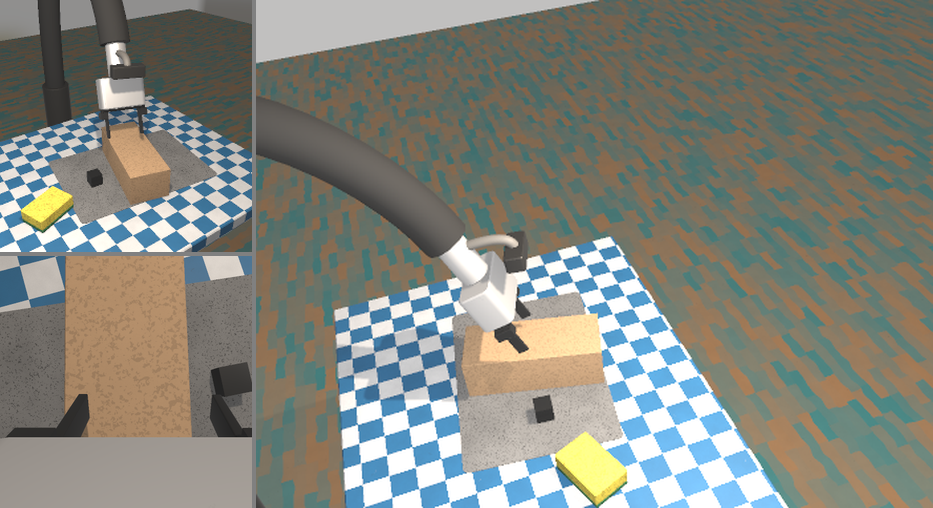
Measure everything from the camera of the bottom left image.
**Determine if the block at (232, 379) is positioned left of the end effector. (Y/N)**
N.

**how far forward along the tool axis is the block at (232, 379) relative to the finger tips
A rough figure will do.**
71 mm.

